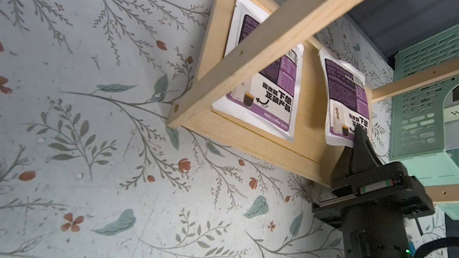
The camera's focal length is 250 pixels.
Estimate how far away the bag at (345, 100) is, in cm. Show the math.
True size: about 10.9 cm
Edges: (342, 61), (349, 146)
Size in the image = sqrt((349 - 342)^2 + (146 - 61)^2) = 85 px
Depth = focal length * true size / size in the image = 250 * 10.9 / 85 = 32.1 cm
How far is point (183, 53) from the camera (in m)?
0.243
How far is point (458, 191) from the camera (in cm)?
28.6
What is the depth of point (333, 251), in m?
0.332
